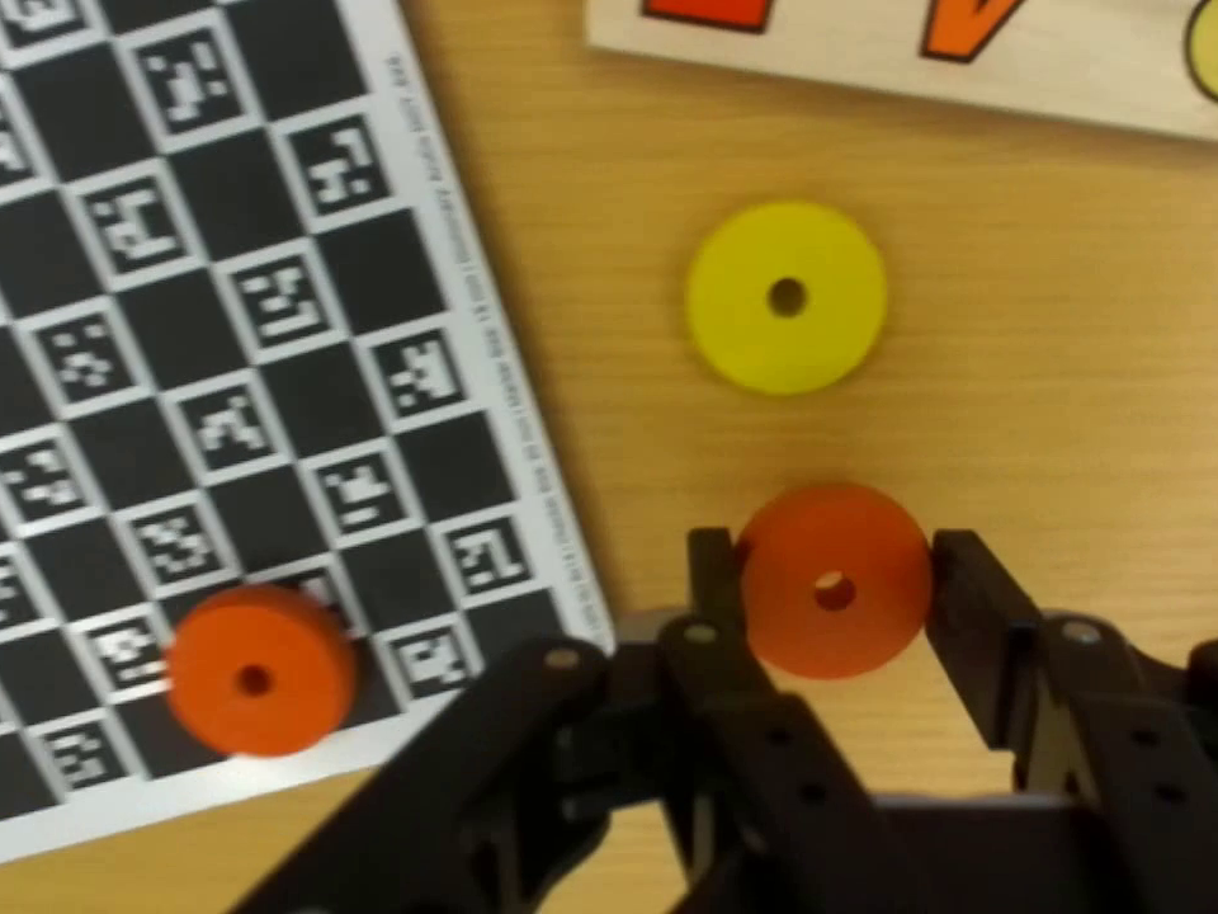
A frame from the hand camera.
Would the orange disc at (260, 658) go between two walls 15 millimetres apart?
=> No.
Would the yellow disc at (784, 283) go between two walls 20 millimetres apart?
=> No.
